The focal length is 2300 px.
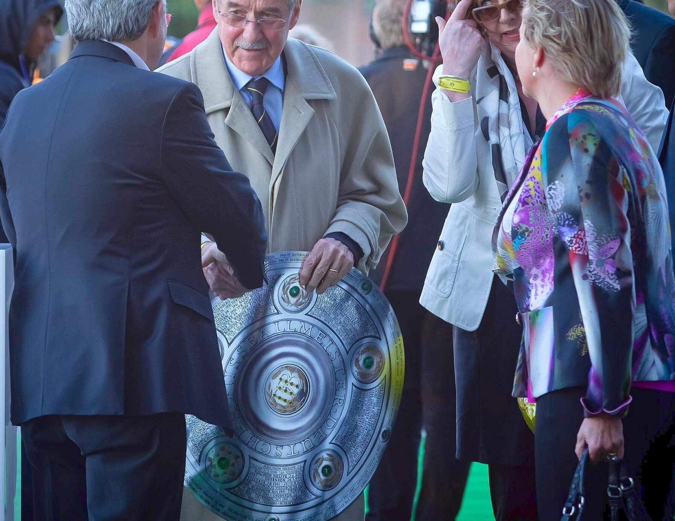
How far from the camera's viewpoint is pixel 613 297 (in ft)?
14.8

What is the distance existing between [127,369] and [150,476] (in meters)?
0.24

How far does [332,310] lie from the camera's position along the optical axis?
236 inches

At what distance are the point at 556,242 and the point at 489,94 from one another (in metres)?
1.52

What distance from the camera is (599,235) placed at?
14.9ft

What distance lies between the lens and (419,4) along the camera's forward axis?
8.41 meters

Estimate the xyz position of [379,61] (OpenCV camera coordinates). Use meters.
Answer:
(0.18, -0.82, 9.54)

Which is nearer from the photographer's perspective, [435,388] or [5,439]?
[5,439]

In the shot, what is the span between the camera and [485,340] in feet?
19.6

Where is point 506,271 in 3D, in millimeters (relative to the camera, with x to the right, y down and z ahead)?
(373, 23, 5082)

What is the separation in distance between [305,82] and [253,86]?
15cm

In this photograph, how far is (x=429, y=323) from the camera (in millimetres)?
9193

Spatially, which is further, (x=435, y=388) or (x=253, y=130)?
(x=435, y=388)

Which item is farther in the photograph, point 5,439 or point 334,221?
point 334,221

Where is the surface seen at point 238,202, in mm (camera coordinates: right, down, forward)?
(-224, -132, 5203)

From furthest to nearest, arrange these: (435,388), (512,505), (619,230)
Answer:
(435,388) → (512,505) → (619,230)

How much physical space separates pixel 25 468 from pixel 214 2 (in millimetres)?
2737

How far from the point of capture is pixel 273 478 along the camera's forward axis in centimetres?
579

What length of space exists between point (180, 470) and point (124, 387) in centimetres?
34

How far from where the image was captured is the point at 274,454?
5.79 meters

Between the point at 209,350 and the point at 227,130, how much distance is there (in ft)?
3.81

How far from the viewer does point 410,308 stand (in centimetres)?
935

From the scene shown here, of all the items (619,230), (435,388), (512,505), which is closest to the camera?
(619,230)
